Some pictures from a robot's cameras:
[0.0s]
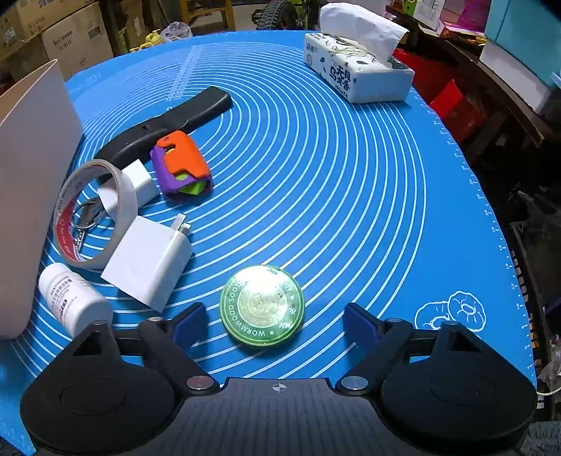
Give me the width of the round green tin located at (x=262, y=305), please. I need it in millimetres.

49

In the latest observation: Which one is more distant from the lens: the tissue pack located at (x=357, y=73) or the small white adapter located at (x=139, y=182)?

tissue pack

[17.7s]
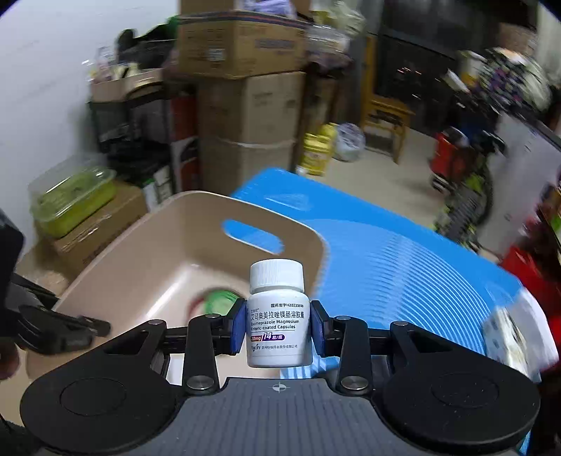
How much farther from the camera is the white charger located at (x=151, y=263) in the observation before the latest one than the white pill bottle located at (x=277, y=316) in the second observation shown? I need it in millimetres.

26

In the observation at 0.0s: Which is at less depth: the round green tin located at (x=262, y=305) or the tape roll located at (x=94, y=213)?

round green tin

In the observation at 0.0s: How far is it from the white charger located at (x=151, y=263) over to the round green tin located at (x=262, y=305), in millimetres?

73

